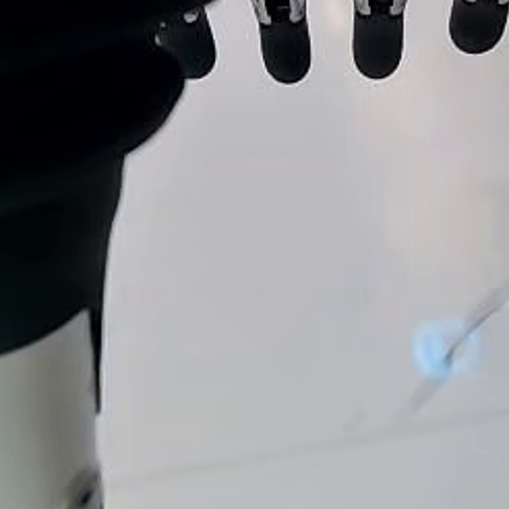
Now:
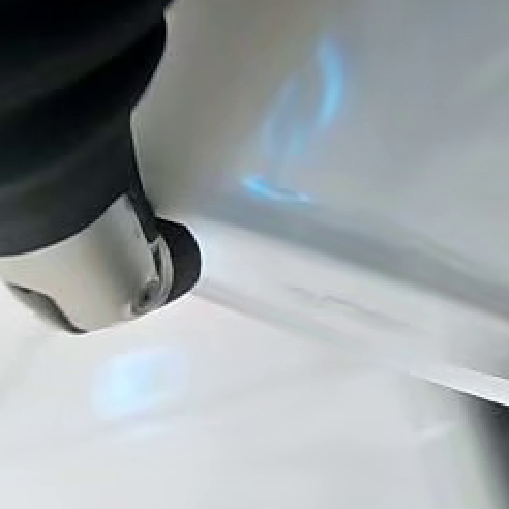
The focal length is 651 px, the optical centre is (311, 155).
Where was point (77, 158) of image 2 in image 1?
on the gripper
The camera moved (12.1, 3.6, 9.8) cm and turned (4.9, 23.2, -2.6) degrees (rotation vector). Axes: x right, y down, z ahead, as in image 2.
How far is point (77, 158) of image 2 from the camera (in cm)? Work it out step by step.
Same point in image 1: it moves with the camera, so can't triangulate
Estimated depth ~ 6.4 cm
